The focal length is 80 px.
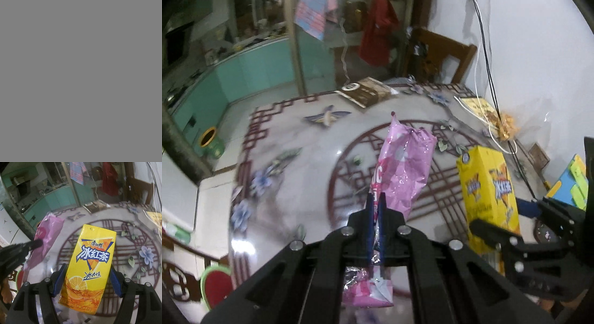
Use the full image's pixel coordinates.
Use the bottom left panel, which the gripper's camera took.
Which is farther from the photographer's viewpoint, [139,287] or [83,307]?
[83,307]

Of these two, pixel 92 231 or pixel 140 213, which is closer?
pixel 92 231

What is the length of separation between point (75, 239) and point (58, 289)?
11.55 inches

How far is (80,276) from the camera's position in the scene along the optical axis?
94mm

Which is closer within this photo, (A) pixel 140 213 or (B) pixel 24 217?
(A) pixel 140 213

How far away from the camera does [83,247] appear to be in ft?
0.353

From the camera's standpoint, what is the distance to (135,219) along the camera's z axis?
33.3 cm

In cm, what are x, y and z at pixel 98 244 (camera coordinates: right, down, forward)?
(2.5, 0.2, 10.6)

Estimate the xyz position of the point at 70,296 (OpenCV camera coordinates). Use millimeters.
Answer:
(-16, 71, 85)

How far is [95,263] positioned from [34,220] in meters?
2.296

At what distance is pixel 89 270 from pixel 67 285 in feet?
0.122

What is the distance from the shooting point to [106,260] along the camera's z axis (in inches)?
3.77

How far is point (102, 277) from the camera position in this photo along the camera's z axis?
8.9cm

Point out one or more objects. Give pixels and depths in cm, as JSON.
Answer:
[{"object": "yellow drink carton", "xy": [90, 261], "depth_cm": 9.9}]

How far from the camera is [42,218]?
218.3 cm

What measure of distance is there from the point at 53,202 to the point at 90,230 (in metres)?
2.825

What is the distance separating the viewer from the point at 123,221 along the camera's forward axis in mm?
345

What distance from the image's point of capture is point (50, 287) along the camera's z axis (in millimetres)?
67
